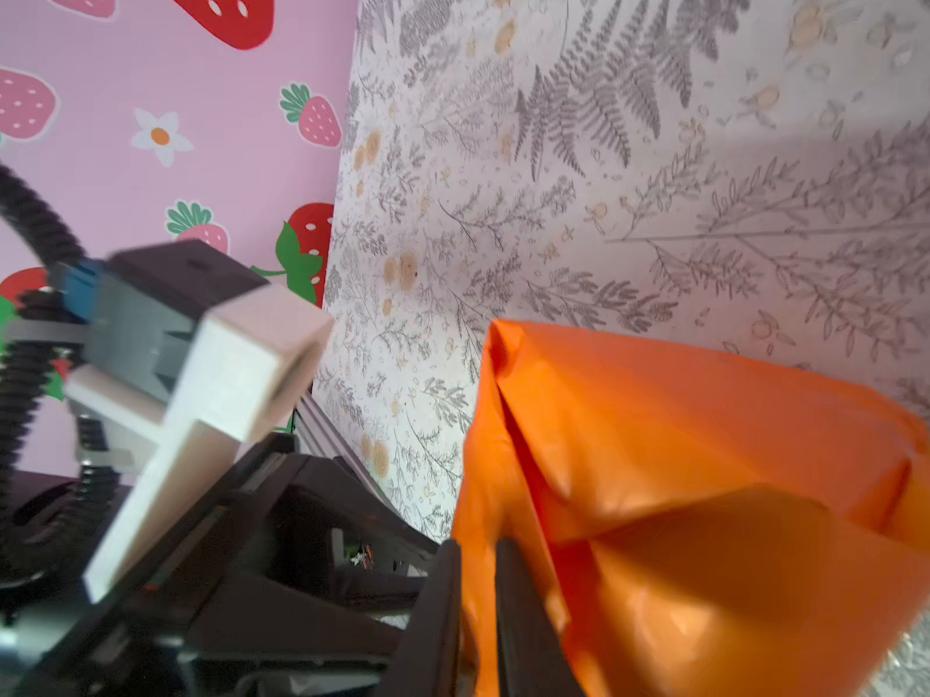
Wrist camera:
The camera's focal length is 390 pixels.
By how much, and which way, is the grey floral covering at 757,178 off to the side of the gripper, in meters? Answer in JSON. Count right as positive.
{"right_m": 0.127}

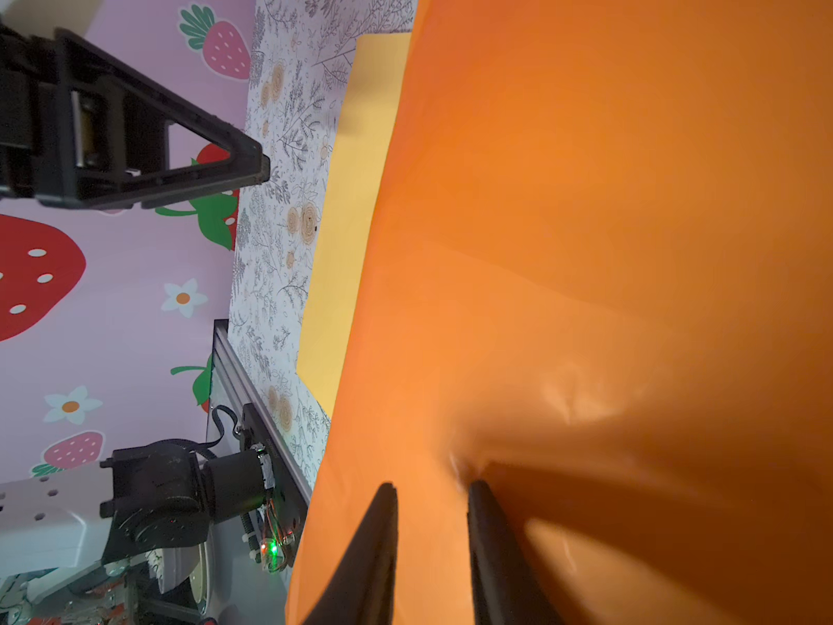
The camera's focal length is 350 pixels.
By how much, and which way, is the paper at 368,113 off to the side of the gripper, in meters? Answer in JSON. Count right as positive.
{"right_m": -0.053}

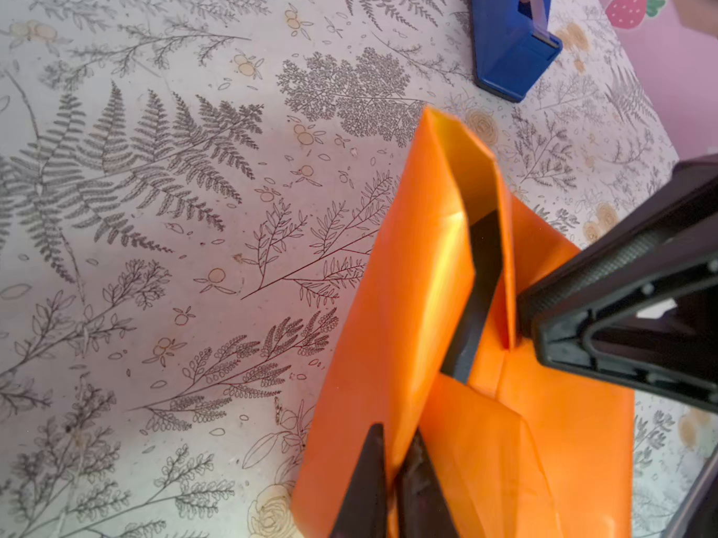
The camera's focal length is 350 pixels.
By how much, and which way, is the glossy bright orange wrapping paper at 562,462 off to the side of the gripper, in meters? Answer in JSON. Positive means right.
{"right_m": 0.051}

